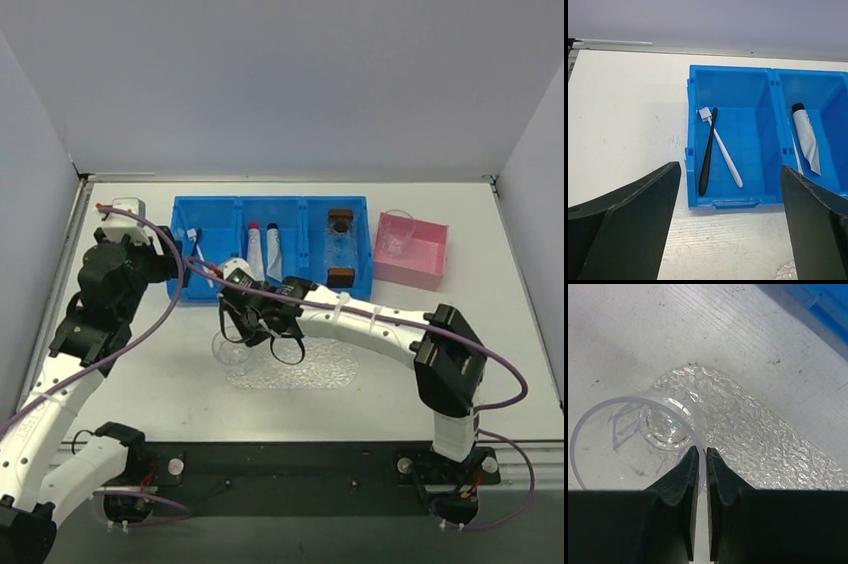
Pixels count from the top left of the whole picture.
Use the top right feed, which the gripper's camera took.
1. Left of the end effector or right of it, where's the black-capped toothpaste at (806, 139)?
right
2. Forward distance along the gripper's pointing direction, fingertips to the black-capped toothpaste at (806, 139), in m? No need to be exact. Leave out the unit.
0.21
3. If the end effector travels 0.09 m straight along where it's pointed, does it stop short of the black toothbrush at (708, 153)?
yes
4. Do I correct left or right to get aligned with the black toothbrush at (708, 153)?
left
